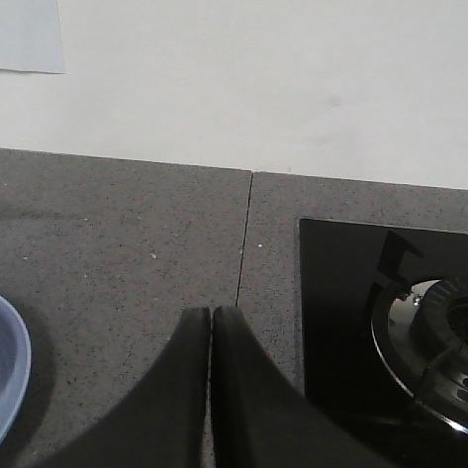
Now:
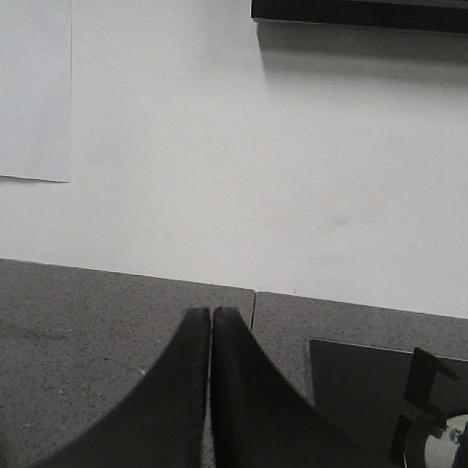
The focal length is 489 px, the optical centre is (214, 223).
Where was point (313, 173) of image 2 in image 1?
[306, 56]
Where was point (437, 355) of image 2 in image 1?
[414, 227]
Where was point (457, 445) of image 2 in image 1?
[417, 307]
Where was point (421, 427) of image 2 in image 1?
[389, 293]
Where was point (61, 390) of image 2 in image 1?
[86, 274]
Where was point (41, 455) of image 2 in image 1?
[76, 329]
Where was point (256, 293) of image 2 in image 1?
[253, 173]
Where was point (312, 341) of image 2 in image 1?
[301, 220]
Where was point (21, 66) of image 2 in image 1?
out of view
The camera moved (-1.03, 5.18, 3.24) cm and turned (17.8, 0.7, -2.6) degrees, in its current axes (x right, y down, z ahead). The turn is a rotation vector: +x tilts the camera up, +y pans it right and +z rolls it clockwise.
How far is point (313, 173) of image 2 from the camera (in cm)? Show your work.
In image 1: (306, 56)
Lens distortion: small
Corrected for the turn = (306, 56) rotated by (-17.8, -0.7, 2.6) degrees = (299, 218)
Shift in y = 218 - 173 = 45 px
Pixels from centre = 218 - 223 = -5 px
Depth = (focal length * move down - pixels from centre * move ahead) / shift = (489 * 5.18 - (-5) * 3.24) / 45 = (2533.02 - (-16.2)) / 45 = 2549.22 / 45 = 56.6 cm
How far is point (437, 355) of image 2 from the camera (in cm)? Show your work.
In image 1: (414, 227)
Lens distortion: small
Corrected for the turn = (414, 227) rotated by (-17.8, -0.7, 2.6) degrees = (414, 394)
Shift in y = 394 - 355 = 39 px
Pixels from centre = 394 - 223 = 171 px
Depth = (focal length * move down - pixels from centre * move ahead) / shift = (489 * 5.18 - 171 * 3.24) / 39 = (2533.02 - 554.04) / 39 = 1978.98 / 39 = 50.7 cm
